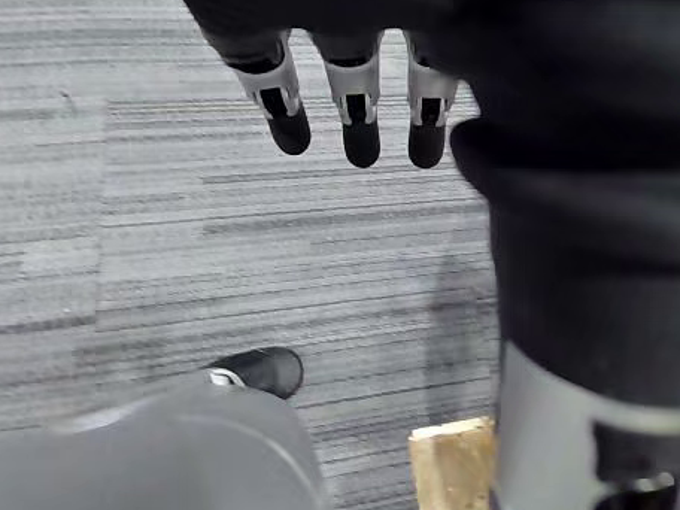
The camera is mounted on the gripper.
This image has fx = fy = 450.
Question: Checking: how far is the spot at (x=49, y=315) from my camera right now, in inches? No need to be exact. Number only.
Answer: 22

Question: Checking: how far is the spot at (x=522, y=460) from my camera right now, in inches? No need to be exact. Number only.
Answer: 3

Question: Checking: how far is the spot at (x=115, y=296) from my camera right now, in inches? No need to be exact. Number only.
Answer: 23

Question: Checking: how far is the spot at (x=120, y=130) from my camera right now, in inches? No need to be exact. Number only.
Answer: 25

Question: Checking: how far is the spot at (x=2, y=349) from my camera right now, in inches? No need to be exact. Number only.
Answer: 22

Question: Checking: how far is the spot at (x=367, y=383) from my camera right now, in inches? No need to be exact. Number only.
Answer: 23

